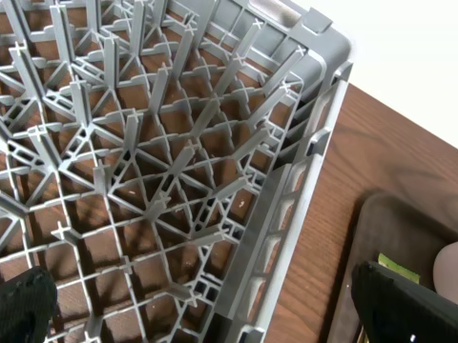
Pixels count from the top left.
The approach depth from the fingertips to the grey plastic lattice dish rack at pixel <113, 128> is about 9.7 inches.
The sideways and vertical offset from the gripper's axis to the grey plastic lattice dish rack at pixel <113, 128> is 3.6 inches to the left and 1.2 inches down.
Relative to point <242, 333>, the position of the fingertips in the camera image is higher.
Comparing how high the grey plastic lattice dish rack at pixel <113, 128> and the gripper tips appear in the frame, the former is higher.
